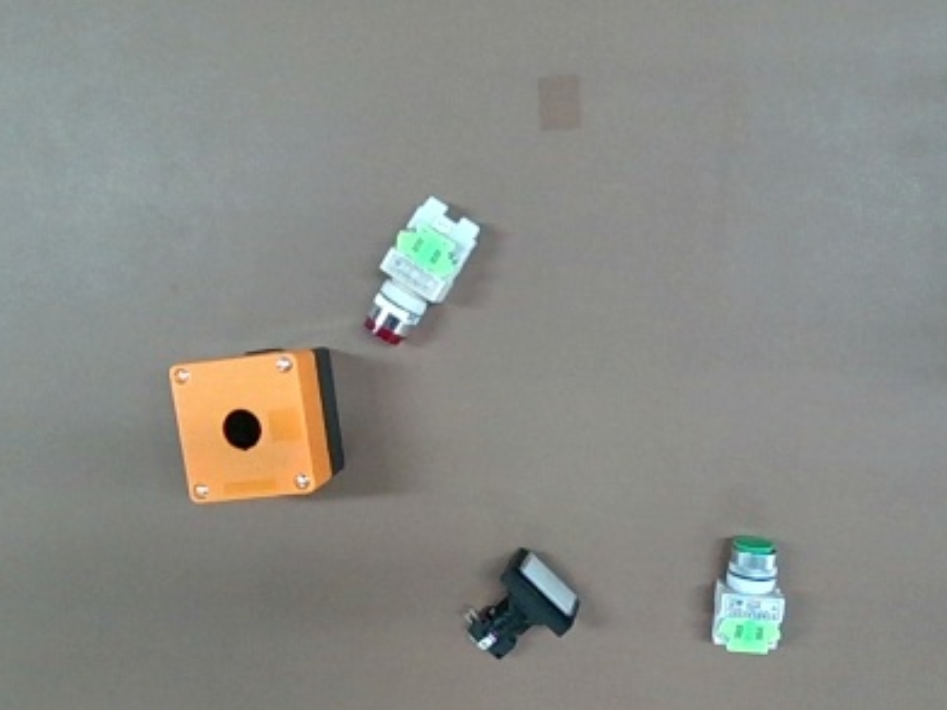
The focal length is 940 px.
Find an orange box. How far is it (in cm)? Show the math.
Location: (260, 437)
Opposite edges: (248, 353), (267, 495)
Size in the image = √((267 - 248)² + (495 - 353)²) = 143 px
True size ≈ 7.6 cm
Distance = focal length × true size / size in the image = 940 × 7.6 / 143 = 50.0 cm
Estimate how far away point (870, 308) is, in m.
0.539
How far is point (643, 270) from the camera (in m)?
0.543
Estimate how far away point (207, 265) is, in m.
0.556
